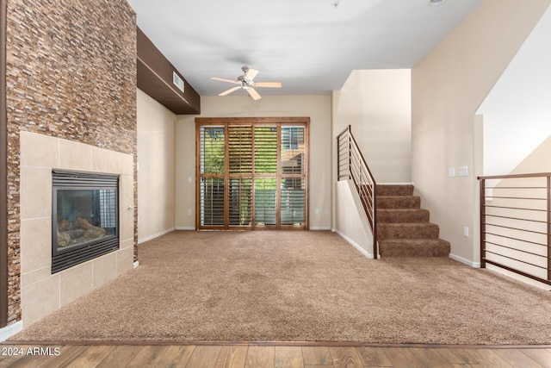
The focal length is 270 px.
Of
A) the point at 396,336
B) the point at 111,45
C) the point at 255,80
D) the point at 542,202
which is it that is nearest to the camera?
the point at 396,336

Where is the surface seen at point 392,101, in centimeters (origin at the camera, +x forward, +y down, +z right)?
(613, -186, 262)

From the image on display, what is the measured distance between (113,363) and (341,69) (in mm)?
5018

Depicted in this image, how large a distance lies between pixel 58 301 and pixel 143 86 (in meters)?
3.56

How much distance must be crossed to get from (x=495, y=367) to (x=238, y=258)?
2747 mm

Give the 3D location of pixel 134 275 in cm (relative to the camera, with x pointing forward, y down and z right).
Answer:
(295, 99, -152)

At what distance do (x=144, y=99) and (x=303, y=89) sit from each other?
3174 millimetres

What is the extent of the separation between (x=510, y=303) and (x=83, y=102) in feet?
13.1

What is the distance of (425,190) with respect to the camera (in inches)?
172

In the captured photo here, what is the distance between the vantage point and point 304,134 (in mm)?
6230

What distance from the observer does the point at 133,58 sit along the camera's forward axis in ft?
10.8

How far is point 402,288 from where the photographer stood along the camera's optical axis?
8.38 feet

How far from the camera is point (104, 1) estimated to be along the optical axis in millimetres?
2719

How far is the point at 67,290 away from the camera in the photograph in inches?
88.0

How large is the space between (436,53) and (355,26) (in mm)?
1467

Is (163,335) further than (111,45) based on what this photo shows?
No

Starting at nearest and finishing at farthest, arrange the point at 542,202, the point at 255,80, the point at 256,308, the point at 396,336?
1. the point at 396,336
2. the point at 256,308
3. the point at 542,202
4. the point at 255,80

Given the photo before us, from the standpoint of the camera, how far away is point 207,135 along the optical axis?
6316 millimetres

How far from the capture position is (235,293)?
7.97ft

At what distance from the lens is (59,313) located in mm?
2061

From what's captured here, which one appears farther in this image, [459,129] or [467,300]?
[459,129]

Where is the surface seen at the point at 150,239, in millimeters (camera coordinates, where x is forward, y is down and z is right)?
(5137, 1037, -2358)

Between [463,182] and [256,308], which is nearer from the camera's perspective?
[256,308]
